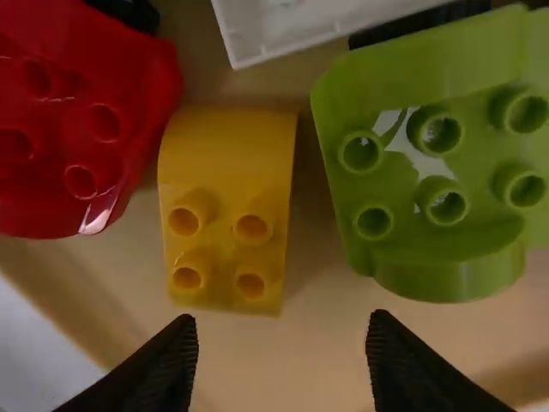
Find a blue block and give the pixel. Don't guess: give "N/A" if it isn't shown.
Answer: N/A
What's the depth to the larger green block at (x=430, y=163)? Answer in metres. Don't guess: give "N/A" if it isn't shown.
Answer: ~0.074m.
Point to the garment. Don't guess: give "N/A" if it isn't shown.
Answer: N/A
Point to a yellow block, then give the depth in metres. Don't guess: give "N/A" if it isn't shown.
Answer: (x=227, y=215), 0.082m
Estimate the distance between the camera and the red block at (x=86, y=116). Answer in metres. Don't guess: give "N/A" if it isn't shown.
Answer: ~0.069m.
